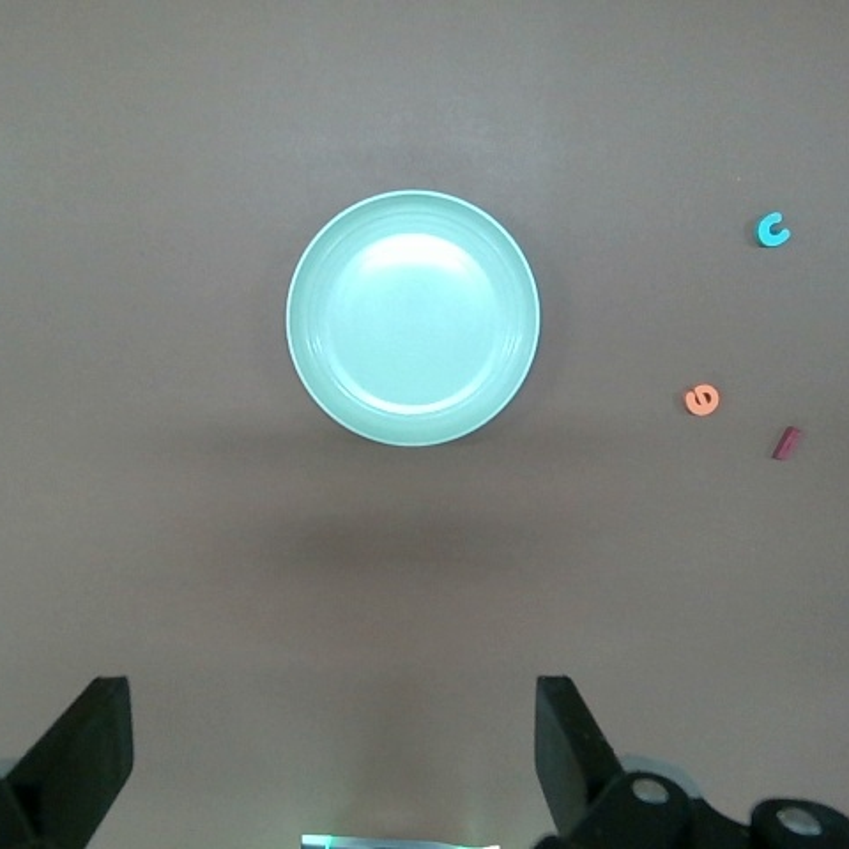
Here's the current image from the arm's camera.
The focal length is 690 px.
(1) Along the gripper's pointing direction, would the plate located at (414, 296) lie beyond a 30 inches advance? (yes/no)
Solution: no
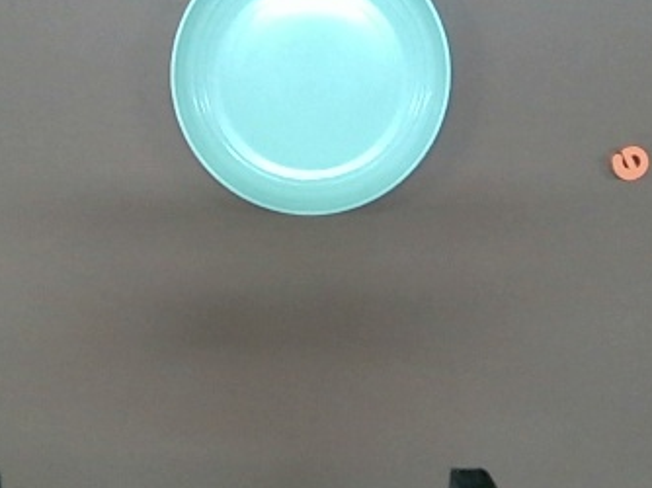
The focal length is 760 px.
(2) Along the gripper's pointing direction, would the round pale mint-green plate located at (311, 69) lie beyond a 9 inches advance? (yes/no)
Solution: yes
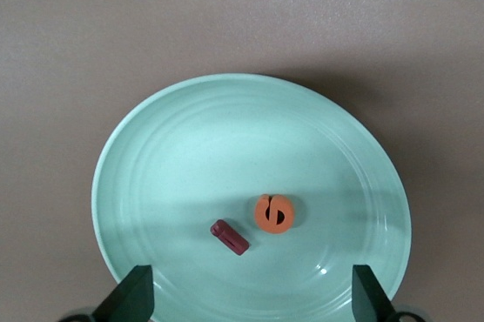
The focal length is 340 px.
(3) Along the gripper's pointing direction, would the round pale mint-green plate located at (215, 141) lie beyond a 0.9 inches advance? (yes/no)
Solution: yes
